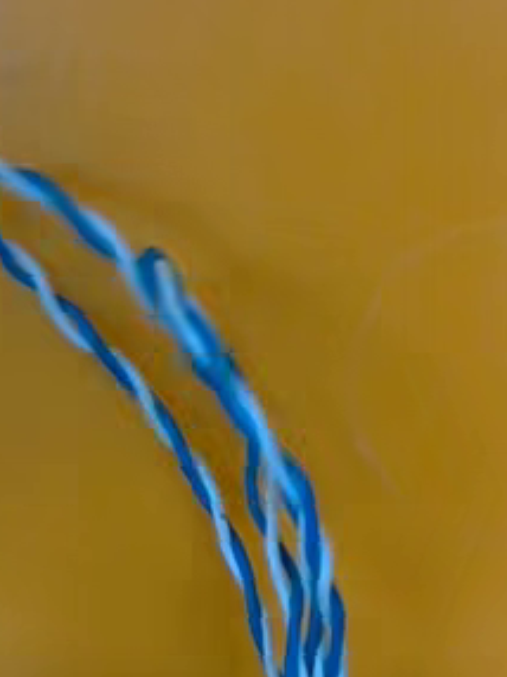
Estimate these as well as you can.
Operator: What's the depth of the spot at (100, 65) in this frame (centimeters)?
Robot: The depth is 9.3 centimeters.
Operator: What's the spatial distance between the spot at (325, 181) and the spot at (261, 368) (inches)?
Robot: Looks like 0.8 inches.
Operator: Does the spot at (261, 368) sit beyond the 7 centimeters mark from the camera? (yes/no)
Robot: Yes
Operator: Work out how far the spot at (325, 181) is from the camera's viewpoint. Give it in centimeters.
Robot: It's about 9.3 centimeters away.
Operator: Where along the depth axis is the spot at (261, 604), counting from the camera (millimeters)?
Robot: Estimated at 103 millimeters.
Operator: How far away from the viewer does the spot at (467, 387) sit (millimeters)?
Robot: The depth is 95 millimeters.
